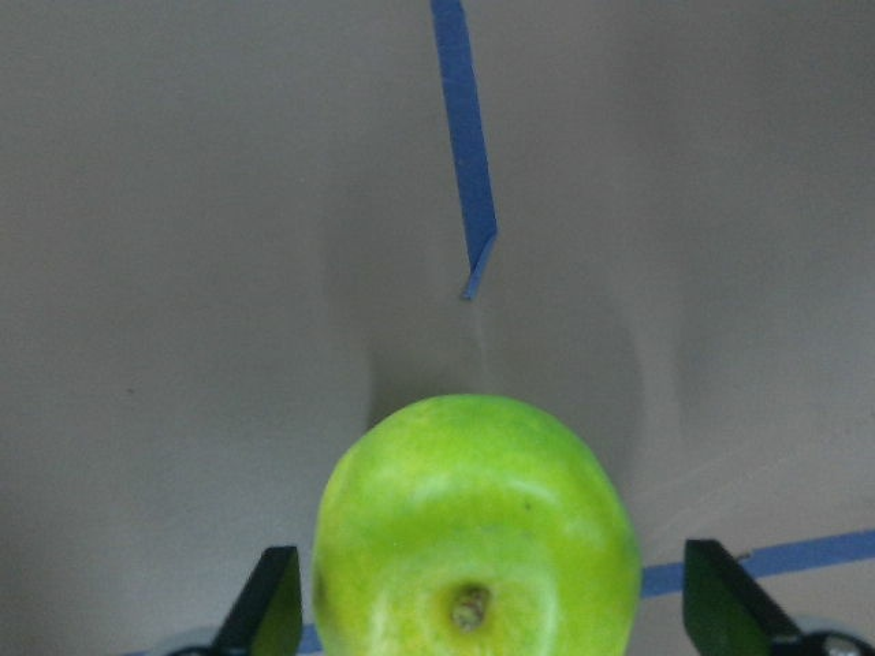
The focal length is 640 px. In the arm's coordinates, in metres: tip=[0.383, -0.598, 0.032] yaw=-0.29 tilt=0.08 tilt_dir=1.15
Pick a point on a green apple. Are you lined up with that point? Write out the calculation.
Green apple: pixel (480, 533)
Going straight down, the gripper lands at: (487, 556)
Offset right in the picture ≈ -0.003 m
Offset up in the picture ≈ 0.014 m
Picture right, in the arm's axes = (cos(yaw), sin(yaw)) = (cos(-0.29), sin(-0.29)) = (0.958, -0.286)
Picture up, in the arm's axes = (-sin(yaw), cos(yaw)) = (0.286, 0.958)
Move = offset right × picture right + offset up × picture up = -0.003 × (0.958, -0.286) + 0.014 × (0.286, 0.958) = (0.001, 0.014) m
Goal = tip + move = (0.383, -0.598) + (0.001, 0.014) = (0.384, -0.584) m
Length of the move = √(0.001² + 0.014²) = 0.014 m
Lined up (within 0.02 m)? 0.014 < 0.02, so yes
